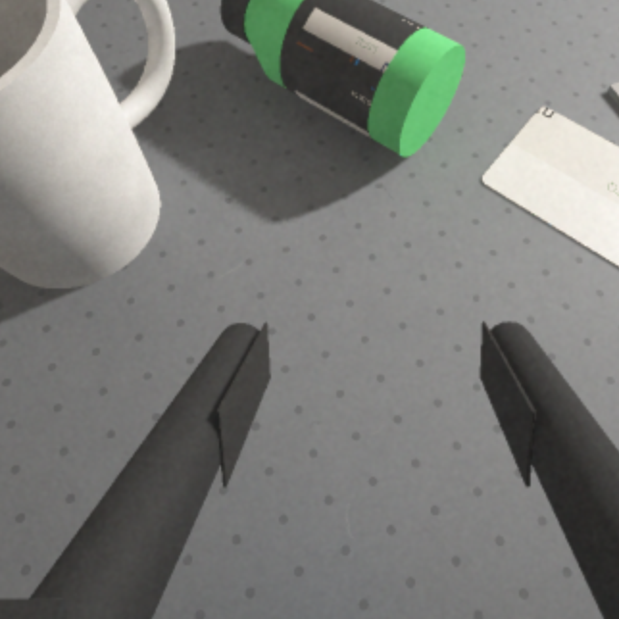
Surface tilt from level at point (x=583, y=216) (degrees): 0 deg
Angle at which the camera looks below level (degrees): 68 deg
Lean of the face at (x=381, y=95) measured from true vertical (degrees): 34 deg
